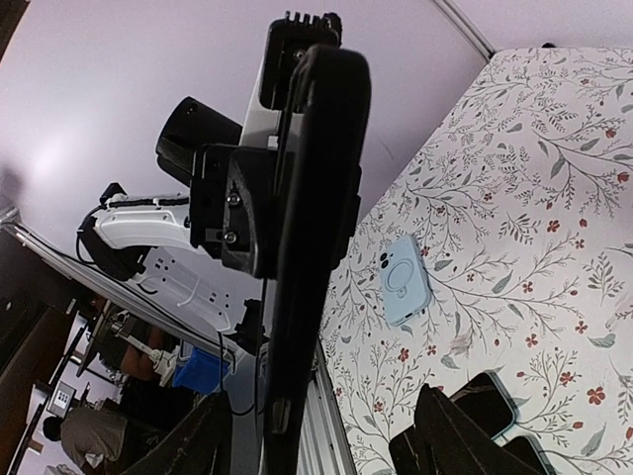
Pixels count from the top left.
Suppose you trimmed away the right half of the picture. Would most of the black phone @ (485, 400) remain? No.
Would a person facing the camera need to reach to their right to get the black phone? No.
